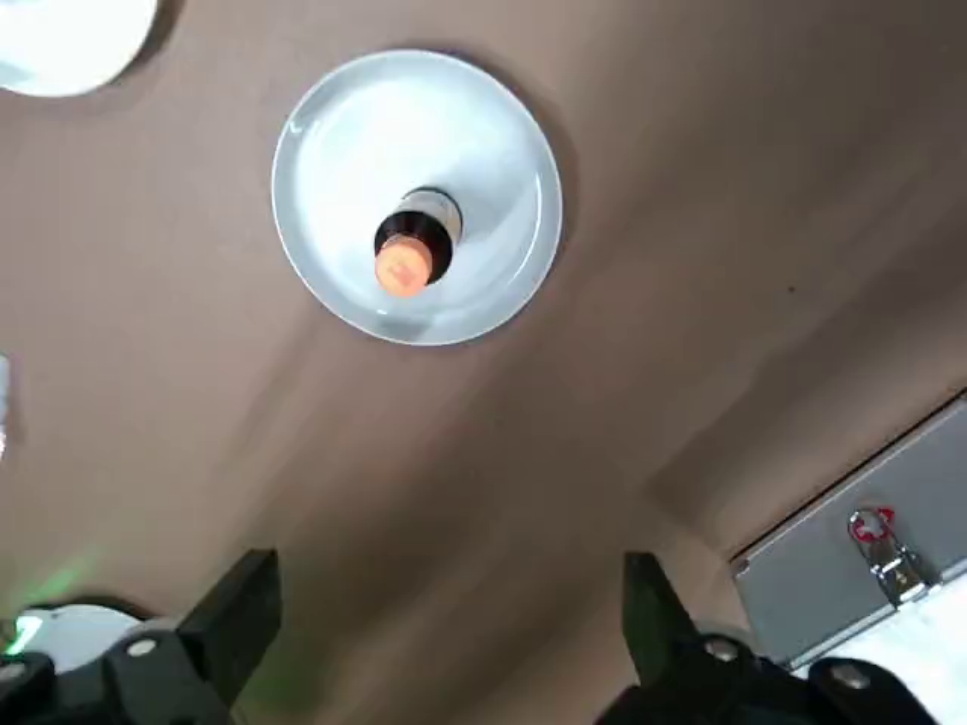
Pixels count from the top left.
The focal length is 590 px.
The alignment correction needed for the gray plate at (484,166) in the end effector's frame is 0.3 cm right and 15.1 cm up.
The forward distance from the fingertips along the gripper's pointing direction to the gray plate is 23.2 cm.
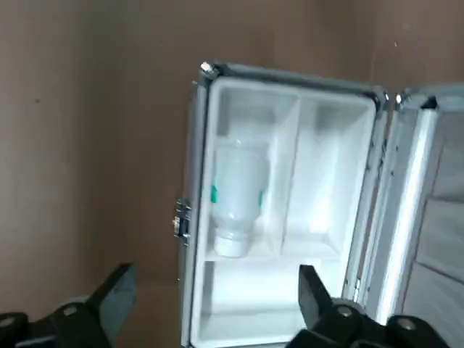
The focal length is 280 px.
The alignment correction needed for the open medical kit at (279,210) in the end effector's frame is 4.9 cm right and 0.8 cm up.
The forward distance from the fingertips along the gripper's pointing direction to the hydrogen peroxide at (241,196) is 6.9 cm.
